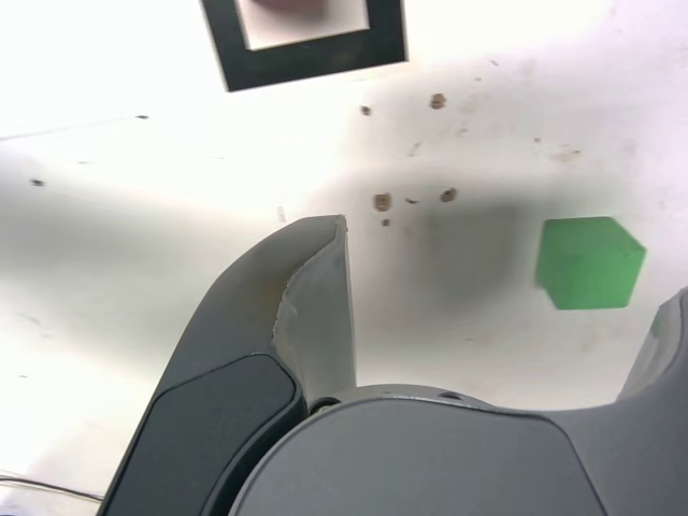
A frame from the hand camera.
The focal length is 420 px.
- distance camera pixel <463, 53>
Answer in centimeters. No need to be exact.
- 21 centimeters.
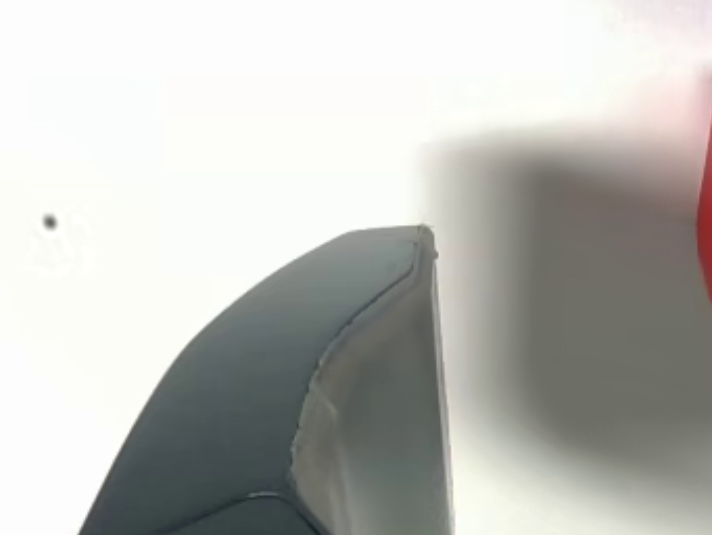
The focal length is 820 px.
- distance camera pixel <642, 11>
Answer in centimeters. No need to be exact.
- 18 centimeters.
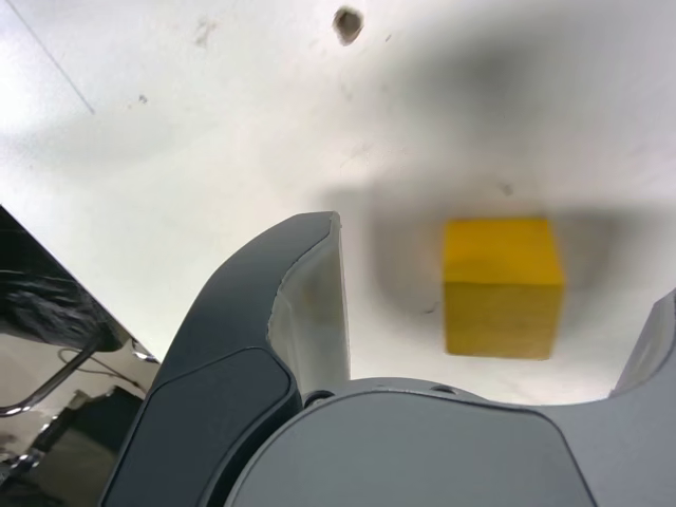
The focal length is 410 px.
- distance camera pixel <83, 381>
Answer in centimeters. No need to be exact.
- 115 centimeters.
